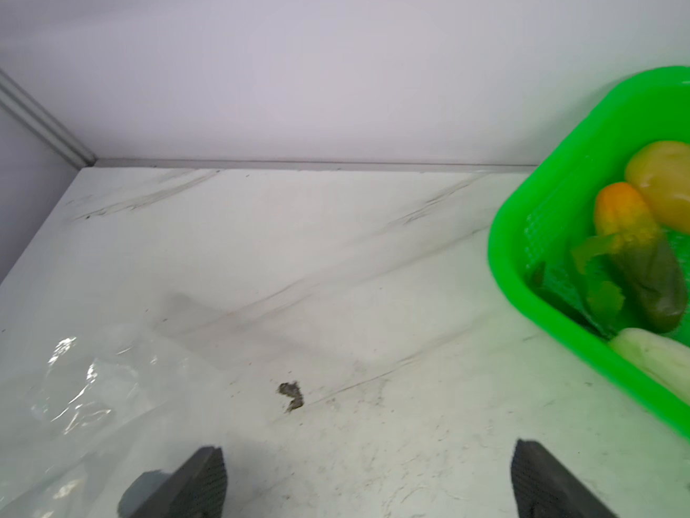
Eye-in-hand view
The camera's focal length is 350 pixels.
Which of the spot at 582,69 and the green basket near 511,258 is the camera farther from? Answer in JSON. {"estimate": "spot at 582,69"}
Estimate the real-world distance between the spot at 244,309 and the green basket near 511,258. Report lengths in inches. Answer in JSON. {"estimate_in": 11.5}
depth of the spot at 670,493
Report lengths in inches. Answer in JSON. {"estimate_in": 9.5}
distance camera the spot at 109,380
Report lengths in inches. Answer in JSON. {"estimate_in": 16.8}
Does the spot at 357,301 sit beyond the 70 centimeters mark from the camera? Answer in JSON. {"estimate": false}
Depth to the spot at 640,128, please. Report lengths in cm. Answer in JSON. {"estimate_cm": 31.9}
